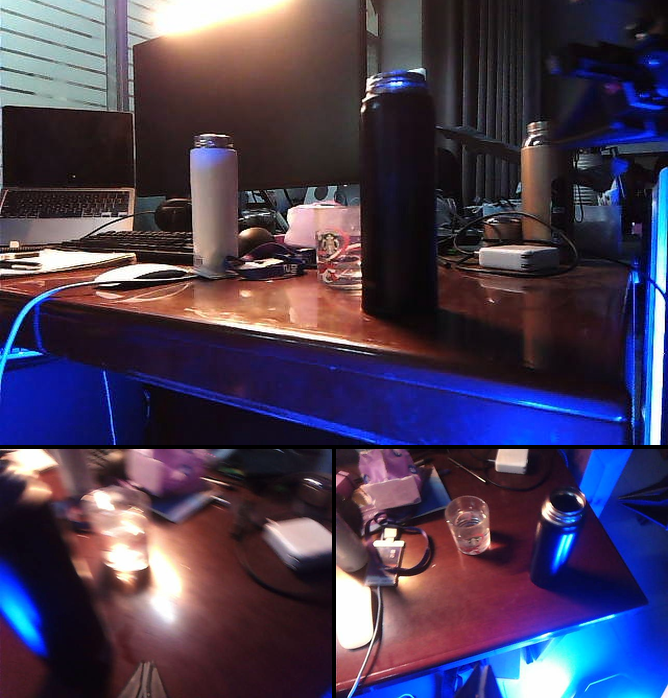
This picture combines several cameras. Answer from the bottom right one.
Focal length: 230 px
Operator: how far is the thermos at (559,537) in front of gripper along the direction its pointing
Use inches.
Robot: 9.4 inches
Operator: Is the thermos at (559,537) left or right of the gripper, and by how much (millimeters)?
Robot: 79 millimeters to the right
